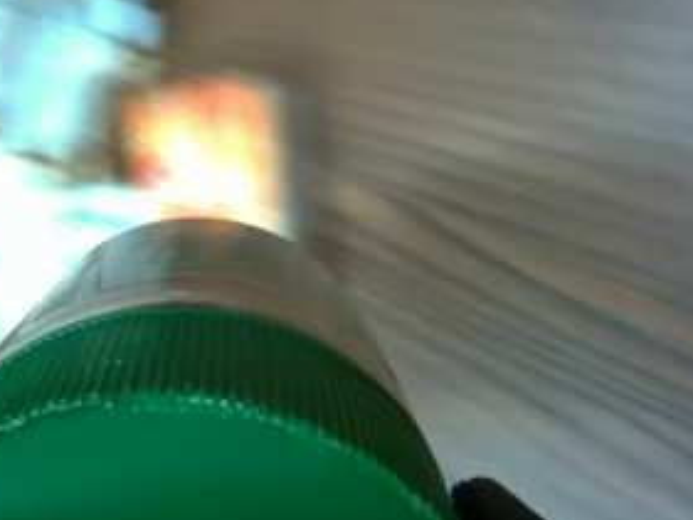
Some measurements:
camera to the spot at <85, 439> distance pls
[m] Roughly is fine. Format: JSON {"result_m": 0.07}
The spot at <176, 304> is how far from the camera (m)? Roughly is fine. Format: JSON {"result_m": 0.09}
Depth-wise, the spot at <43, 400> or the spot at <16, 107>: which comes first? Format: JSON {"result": "spot at <43, 400>"}
